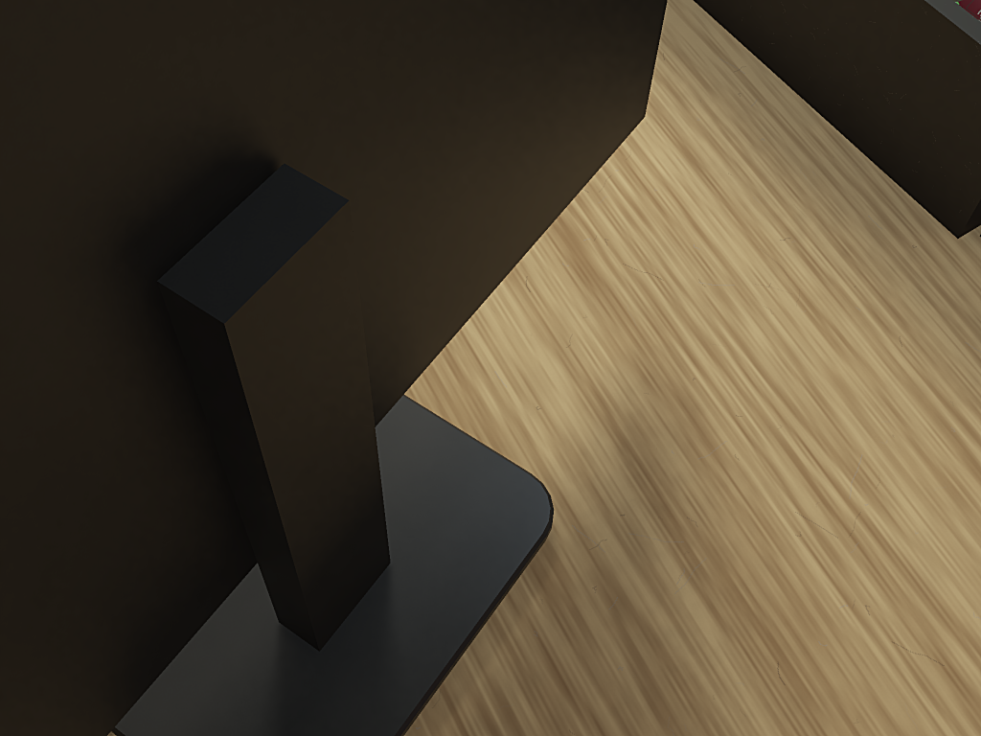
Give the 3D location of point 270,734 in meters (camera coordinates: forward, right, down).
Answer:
(0.524, -0.100, 0.166)

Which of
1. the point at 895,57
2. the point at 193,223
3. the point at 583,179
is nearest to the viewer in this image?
the point at 193,223

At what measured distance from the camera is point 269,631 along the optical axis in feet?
1.805

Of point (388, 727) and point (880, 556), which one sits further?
point (880, 556)

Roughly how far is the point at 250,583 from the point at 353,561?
0.073m

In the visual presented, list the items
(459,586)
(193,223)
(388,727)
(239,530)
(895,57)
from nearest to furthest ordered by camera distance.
(193,223)
(239,530)
(388,727)
(459,586)
(895,57)

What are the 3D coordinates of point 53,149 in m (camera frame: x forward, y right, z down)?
(0.267, -0.101, -0.050)

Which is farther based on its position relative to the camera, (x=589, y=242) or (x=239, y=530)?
(x=589, y=242)

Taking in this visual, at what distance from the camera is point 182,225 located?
1.066 ft

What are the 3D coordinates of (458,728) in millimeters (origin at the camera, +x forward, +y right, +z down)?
(538, -15, 168)

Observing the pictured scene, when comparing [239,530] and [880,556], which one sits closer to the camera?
[239,530]

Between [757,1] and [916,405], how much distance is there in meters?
0.294

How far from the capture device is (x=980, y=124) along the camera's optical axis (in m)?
0.649

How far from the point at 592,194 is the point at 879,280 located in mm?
179

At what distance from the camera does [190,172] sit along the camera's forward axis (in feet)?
1.034

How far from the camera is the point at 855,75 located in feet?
2.345

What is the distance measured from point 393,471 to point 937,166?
0.374 metres

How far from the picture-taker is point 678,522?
59.7cm

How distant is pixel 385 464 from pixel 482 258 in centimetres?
12.8

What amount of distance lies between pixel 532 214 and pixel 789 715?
26.9cm

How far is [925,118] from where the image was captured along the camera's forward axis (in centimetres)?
68.2

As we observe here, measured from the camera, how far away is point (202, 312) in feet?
1.056

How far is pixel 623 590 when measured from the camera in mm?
576
